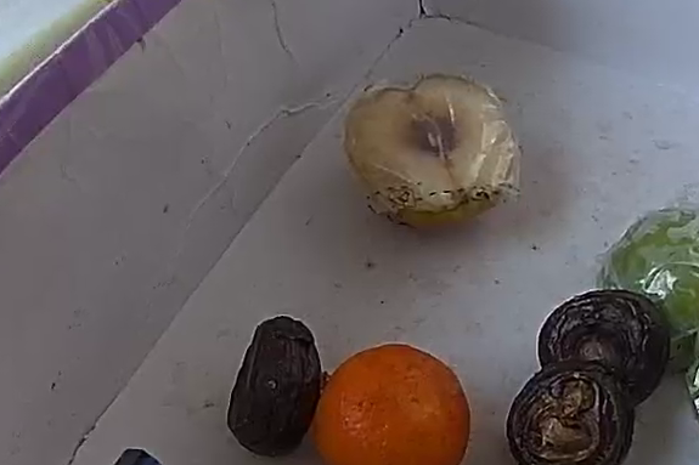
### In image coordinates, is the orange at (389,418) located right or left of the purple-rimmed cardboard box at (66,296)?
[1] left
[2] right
2

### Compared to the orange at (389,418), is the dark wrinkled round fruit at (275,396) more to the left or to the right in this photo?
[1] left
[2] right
1

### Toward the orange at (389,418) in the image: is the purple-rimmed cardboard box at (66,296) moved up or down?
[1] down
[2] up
1

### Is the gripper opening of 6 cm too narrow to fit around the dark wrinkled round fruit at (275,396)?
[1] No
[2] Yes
1

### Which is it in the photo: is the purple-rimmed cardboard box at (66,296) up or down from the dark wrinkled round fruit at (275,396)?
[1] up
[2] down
1

